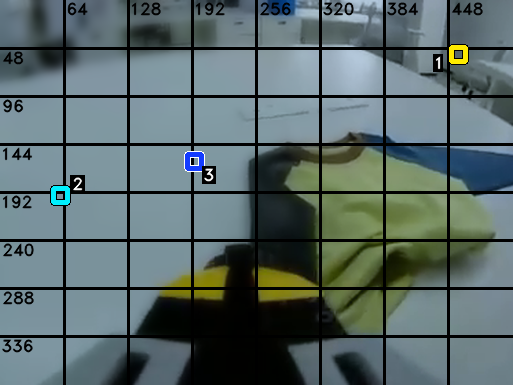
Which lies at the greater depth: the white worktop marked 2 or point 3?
point 3
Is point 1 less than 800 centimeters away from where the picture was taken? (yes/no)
Yes
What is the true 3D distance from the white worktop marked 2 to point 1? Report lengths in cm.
533.0
